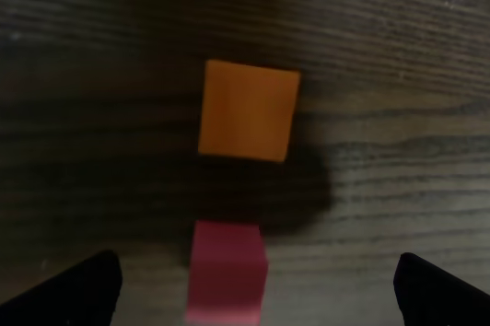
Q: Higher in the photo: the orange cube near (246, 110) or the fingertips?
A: the orange cube near (246, 110)
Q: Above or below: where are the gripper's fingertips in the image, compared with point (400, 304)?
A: above
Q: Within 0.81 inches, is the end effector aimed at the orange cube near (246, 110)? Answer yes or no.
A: no
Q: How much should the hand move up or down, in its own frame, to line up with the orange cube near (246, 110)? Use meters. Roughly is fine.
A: up: 0.05 meters
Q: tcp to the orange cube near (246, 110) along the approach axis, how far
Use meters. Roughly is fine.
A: 0.01 meters
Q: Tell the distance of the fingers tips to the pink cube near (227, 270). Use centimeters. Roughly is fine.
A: 1 centimeter
